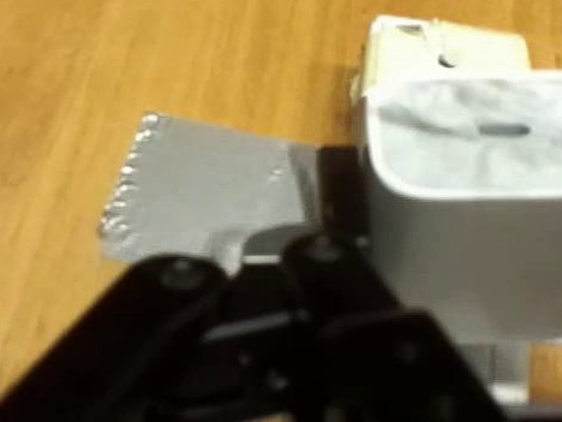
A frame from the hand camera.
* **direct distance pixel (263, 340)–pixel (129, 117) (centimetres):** 14.7
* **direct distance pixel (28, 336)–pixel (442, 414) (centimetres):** 15.0
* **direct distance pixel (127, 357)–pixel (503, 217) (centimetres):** 6.7
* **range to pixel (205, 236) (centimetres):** 23.2
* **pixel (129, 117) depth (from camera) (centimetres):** 25.2
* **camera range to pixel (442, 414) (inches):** 3.5
